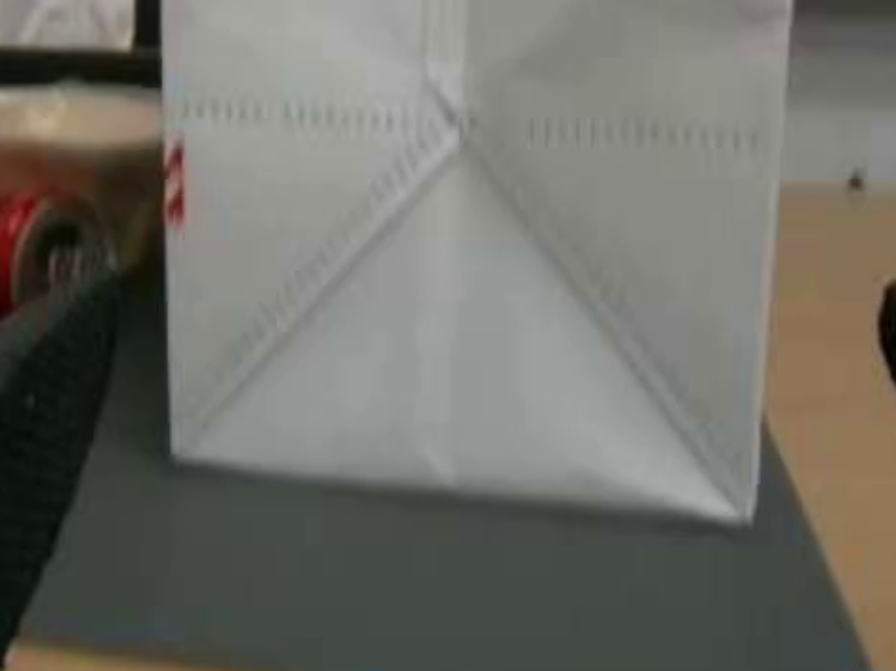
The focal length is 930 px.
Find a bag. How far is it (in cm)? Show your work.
Pixel: (471, 44)
Edge pixels: (162, 46), (788, 46)
Size in the image = 788 − 162 = 626 px
Real size ≈ 18.9 cm
Distance from the camera = focal length × real size ÷ size in the image = 930 × 18.9 ÷ 626 = 28.1 cm
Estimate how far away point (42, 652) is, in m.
0.237
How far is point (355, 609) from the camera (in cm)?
25.6
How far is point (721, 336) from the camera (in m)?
0.280
